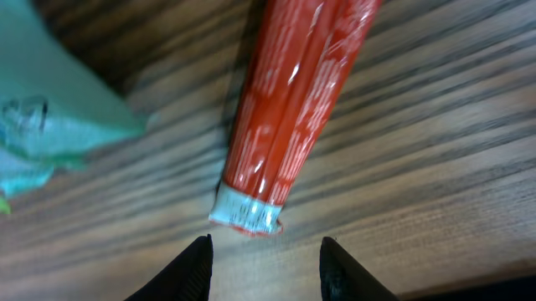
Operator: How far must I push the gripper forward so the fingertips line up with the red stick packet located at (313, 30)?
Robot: 16 mm.
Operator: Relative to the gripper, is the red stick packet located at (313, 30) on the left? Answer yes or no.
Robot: No.
